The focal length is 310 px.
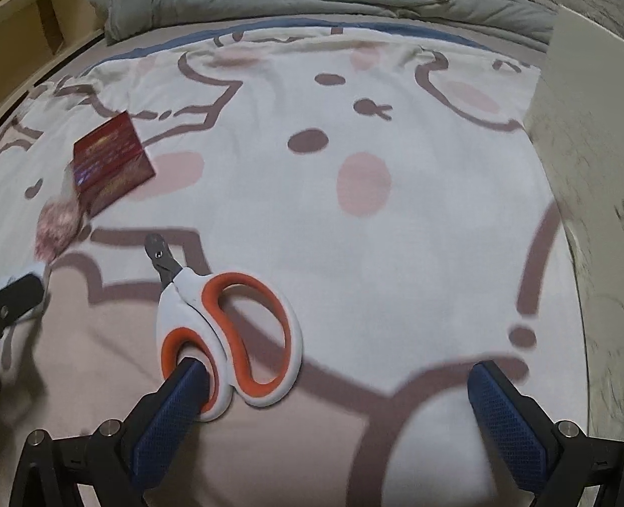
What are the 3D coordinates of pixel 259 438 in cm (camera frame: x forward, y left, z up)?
(9.1, 1.9, -6.2)

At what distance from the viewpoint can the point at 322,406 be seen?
9.6cm

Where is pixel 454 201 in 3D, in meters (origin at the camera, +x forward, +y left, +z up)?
(0.144, -0.071, 0.027)

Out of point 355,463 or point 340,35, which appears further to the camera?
point 340,35

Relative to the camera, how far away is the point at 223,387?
99 mm

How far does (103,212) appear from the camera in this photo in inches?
6.46

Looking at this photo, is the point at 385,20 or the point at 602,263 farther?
the point at 385,20

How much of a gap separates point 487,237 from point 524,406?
0.087m

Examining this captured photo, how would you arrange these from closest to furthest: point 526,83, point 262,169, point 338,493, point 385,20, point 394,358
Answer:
1. point 338,493
2. point 394,358
3. point 262,169
4. point 526,83
5. point 385,20

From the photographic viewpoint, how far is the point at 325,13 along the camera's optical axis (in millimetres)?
434

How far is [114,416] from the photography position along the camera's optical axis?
0.095 meters

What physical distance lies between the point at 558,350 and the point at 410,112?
0.170 m

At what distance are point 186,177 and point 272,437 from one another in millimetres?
148

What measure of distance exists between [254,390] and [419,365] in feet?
0.194

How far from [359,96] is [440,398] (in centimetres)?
19.5

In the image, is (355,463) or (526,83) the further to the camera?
(526,83)

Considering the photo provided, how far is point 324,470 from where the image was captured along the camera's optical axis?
3.26 inches

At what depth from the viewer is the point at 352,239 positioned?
0.441 feet

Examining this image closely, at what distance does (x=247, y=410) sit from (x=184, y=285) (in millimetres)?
56

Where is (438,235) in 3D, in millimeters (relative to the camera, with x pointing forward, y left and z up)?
(132, -57, 9)

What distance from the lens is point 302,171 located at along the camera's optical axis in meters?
0.162

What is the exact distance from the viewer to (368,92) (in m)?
0.202

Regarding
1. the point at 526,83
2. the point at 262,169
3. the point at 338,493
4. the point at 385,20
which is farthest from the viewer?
the point at 385,20
